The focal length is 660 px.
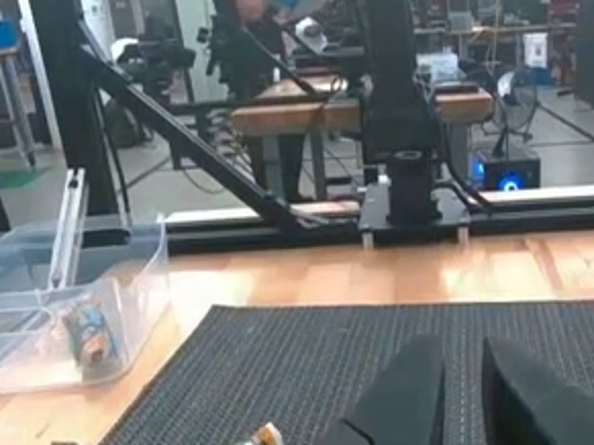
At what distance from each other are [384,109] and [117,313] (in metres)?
0.348

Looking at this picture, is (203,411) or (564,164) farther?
(564,164)

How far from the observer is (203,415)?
1.500 feet

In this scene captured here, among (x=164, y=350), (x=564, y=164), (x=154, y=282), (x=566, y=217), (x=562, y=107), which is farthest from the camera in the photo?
(x=562, y=107)

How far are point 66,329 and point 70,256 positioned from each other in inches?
8.34

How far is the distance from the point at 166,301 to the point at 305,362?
19.9 centimetres

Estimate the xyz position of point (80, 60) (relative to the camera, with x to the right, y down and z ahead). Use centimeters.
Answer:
(-22.3, -17.0, 75.6)

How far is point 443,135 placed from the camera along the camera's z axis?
2.361ft

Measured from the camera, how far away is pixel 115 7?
372.6 cm

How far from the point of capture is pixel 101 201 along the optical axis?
80.3 cm

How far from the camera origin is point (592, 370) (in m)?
0.437

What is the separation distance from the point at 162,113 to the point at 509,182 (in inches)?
88.60

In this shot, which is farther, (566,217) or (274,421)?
(566,217)

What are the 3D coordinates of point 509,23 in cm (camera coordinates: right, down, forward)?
(141.3, -132.6, 431.1)

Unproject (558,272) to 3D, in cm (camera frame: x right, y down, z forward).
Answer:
(25.4, 4.8, 61.4)

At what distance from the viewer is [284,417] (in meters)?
0.439

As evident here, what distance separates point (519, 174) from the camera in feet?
8.989

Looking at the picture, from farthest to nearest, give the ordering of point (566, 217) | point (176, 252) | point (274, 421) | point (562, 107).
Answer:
1. point (562, 107)
2. point (176, 252)
3. point (566, 217)
4. point (274, 421)

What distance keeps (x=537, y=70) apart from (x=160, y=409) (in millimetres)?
4362

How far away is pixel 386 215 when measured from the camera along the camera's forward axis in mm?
770

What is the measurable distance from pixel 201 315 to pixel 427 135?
302 mm

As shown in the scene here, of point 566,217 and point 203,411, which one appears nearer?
point 203,411

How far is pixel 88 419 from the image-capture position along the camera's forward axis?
0.474 metres
